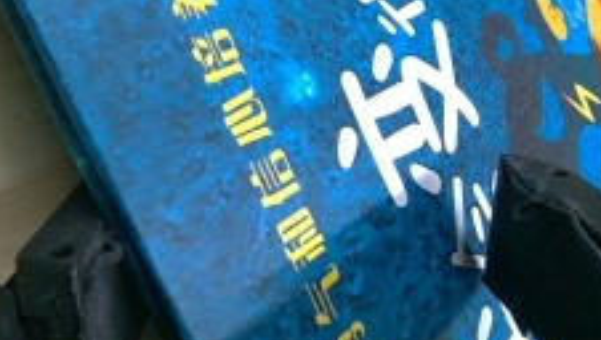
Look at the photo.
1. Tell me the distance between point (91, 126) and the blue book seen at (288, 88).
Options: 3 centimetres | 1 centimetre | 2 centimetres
3 centimetres
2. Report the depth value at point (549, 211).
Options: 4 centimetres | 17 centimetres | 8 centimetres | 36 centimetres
8 centimetres
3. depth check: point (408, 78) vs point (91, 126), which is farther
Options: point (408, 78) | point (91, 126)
point (408, 78)
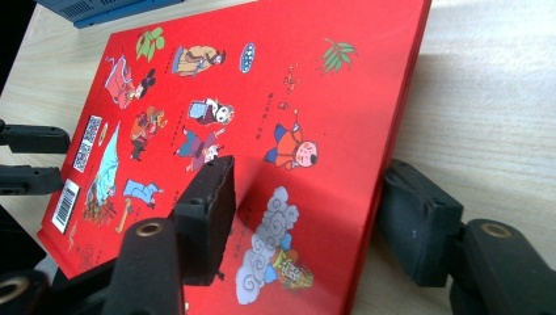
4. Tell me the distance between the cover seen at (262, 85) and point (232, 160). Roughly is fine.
3 centimetres
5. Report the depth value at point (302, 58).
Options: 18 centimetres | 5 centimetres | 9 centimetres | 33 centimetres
9 centimetres
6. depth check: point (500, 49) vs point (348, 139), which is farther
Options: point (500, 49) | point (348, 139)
point (500, 49)
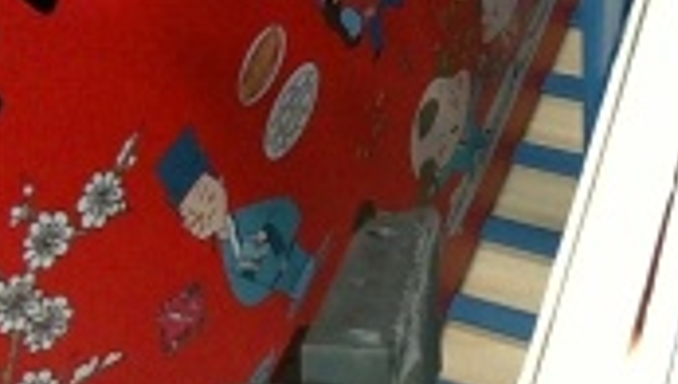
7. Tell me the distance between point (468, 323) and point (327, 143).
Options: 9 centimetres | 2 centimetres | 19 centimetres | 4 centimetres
9 centimetres
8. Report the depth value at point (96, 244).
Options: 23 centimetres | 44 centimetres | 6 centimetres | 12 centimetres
12 centimetres
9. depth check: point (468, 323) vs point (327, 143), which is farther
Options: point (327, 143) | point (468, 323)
point (468, 323)
